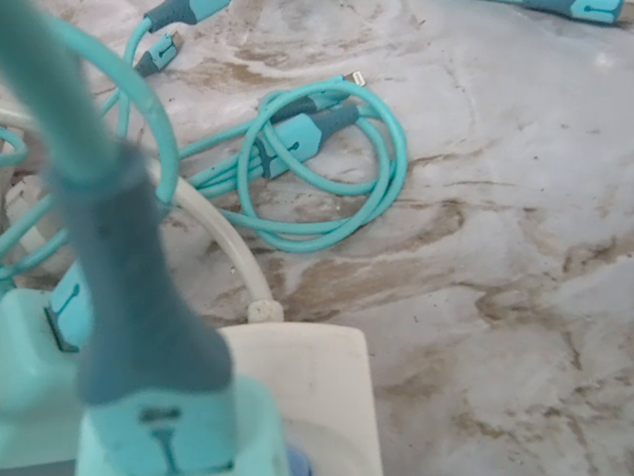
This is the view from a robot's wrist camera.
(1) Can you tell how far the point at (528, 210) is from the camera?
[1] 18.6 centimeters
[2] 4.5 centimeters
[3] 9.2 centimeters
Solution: [1] 18.6 centimeters
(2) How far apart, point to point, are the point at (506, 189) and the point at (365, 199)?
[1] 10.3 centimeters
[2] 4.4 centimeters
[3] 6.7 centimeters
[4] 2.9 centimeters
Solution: [2] 4.4 centimeters
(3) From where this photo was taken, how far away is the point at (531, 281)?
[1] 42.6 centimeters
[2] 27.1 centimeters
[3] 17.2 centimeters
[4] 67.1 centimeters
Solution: [3] 17.2 centimeters
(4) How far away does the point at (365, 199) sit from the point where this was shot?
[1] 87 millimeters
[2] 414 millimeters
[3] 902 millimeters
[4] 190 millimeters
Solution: [4] 190 millimeters
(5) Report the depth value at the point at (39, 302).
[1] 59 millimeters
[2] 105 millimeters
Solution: [2] 105 millimeters
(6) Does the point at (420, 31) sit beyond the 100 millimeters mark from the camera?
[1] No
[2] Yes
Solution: [2] Yes
